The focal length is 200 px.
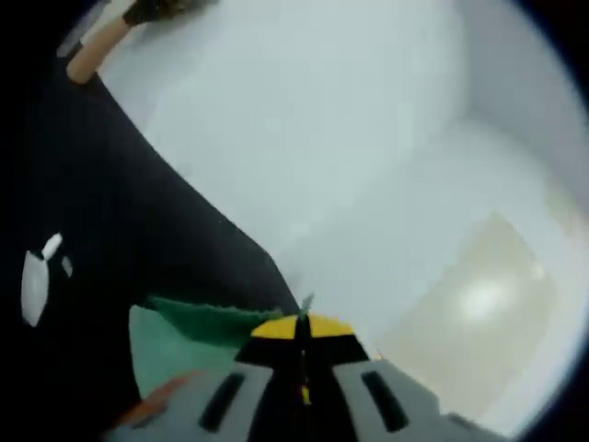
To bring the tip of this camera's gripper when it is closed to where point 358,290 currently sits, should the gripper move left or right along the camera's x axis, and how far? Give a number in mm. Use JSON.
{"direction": "right", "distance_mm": 212}

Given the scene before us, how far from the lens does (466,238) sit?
0.593 meters

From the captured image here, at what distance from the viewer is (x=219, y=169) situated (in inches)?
18.87

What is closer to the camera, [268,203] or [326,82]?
[326,82]

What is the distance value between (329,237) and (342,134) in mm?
434

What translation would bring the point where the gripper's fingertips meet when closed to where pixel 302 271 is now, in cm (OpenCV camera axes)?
(-0.2, 15.2, 68.5)

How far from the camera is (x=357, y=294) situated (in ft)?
2.235

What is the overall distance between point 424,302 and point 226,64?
934 mm

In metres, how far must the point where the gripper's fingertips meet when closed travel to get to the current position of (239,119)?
0.454

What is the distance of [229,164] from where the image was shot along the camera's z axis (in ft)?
1.587

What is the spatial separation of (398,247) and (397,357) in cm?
43.0

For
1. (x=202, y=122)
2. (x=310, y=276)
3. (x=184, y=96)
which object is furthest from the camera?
(x=310, y=276)

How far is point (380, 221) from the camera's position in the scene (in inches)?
30.97

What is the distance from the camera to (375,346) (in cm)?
55.4

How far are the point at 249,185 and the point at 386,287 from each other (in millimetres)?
599

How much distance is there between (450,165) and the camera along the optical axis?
77.2 centimetres

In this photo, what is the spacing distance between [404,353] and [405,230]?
19.13 inches

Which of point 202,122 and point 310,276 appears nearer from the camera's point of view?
point 202,122

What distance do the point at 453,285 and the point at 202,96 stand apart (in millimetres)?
979

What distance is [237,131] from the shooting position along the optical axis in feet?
1.426

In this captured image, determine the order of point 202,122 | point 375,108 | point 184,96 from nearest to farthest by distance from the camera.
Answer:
point 184,96, point 202,122, point 375,108

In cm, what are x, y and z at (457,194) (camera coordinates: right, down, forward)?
(72.6, -13.6, 69.2)

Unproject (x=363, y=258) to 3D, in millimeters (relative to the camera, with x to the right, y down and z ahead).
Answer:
(238, 139, 743)

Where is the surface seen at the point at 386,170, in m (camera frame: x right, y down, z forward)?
(0.388, -0.245, 0.820)

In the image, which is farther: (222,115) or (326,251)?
(326,251)

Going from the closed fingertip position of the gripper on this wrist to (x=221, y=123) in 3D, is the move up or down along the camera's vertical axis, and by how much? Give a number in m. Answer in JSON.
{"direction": "up", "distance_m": 0.295}

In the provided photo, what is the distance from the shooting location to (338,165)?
26.36 inches
